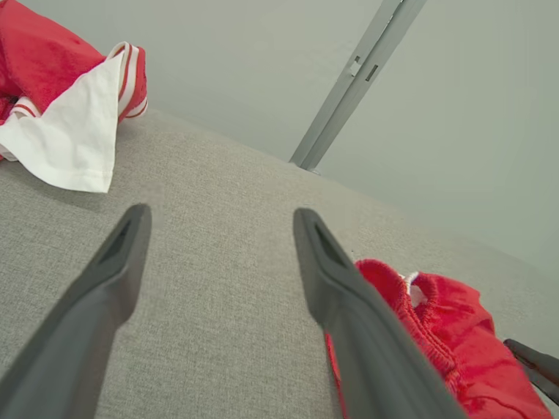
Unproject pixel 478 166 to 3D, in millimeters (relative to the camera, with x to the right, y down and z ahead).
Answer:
(425, -93, 854)

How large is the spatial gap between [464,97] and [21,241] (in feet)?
2.641

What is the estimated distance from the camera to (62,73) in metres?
0.255

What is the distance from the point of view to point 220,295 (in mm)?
235

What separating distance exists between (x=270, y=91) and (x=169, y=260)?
528mm

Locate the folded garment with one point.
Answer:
[468, 358]

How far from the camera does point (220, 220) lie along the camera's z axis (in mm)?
292

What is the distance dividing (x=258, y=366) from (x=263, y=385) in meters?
0.011

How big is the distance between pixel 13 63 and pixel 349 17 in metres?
0.558

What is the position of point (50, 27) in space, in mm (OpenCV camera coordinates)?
(-195, -159, 272)

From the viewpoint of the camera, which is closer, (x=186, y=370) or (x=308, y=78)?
(x=186, y=370)

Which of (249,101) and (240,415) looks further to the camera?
(249,101)

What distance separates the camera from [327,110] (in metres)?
0.747

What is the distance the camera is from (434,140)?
2.670 feet

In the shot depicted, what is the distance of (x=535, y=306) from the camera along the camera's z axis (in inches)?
19.03

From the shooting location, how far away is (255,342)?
0.732 ft

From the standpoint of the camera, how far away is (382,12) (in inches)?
25.44

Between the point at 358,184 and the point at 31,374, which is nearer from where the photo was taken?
the point at 31,374
